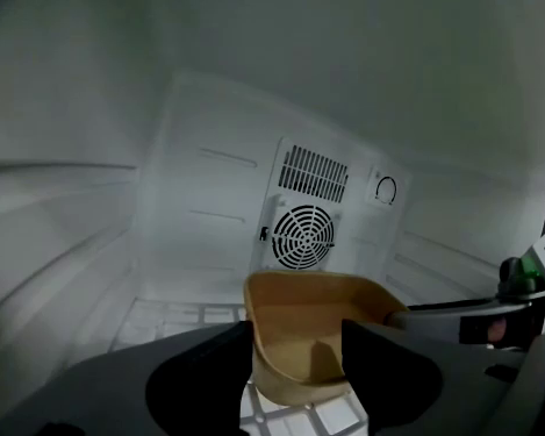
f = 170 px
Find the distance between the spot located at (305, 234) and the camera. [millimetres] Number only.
192
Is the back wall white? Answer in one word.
Yes
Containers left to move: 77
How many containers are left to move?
77 containers
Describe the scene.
The view is inside a white, mostly empty compartment that looks like a fridge or freezer, with a slotted vent and a round grille on the back wall. A tan, open container sits near the dark fingers of a gripper in the foreground. Part of some other equipment with a bit of green shows at the right edge.
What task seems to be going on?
A gripper seems to be placing a container into a fridge or freezer, or taking it out.
